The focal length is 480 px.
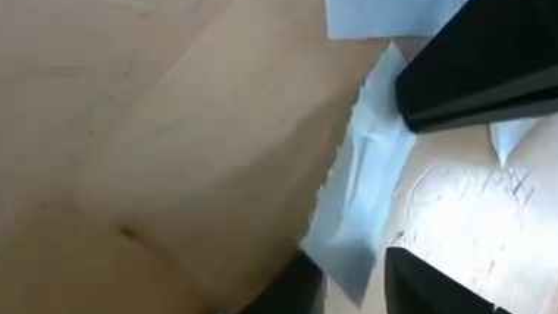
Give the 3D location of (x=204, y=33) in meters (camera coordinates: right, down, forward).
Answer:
(-0.013, -0.021, 0.086)

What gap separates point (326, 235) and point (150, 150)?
4.4cm

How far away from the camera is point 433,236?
13.0cm

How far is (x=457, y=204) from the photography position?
13.5cm

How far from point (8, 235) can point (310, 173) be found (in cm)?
5.6

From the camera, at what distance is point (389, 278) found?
99 mm

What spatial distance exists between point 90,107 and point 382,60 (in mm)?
66

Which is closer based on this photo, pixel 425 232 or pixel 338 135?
pixel 338 135

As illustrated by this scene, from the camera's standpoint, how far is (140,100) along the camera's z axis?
0.080 m

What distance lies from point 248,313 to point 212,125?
0.034m

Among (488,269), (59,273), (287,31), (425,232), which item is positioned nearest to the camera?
(59,273)

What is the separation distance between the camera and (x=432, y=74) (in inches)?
4.12

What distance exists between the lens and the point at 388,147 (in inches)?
4.55

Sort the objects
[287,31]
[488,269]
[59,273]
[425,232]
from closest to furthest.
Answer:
1. [59,273]
2. [287,31]
3. [425,232]
4. [488,269]

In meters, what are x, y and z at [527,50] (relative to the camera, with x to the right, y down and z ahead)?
(0.049, -0.021, 0.092)

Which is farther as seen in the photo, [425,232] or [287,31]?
[425,232]

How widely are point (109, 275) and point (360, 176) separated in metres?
0.058

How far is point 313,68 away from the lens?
10.1 cm

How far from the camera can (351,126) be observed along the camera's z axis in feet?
0.355

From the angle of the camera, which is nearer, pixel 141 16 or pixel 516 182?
pixel 141 16

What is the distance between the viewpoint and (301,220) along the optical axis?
101 millimetres

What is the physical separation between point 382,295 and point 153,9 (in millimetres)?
84

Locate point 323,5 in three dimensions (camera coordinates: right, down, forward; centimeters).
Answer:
(0.9, -3.1, 10.1)
